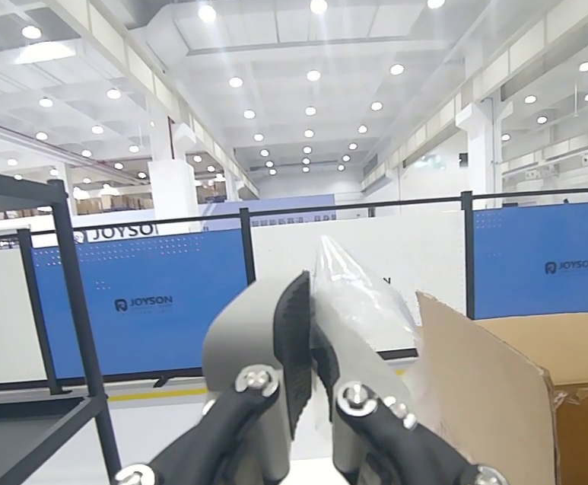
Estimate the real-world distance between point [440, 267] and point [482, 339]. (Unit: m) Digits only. 2.37
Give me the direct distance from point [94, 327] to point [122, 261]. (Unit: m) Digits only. 0.50
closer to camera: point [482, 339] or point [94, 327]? point [482, 339]
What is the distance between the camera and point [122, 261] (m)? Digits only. 2.43
